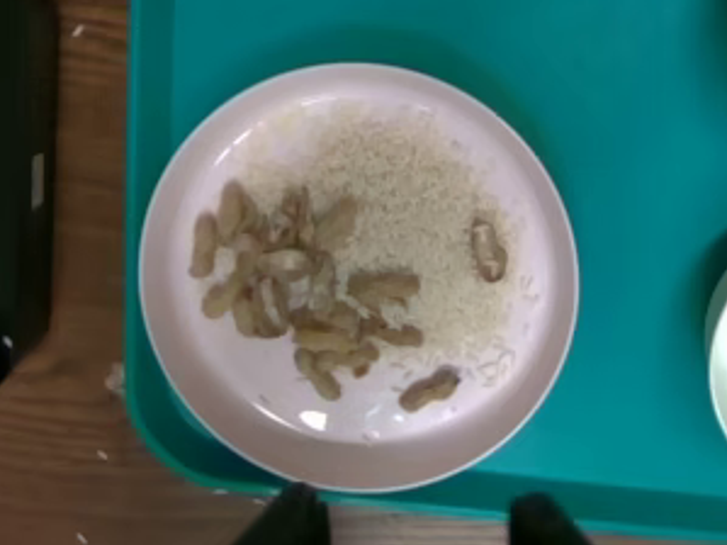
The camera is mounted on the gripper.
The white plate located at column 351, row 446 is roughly 7.3 inches across.
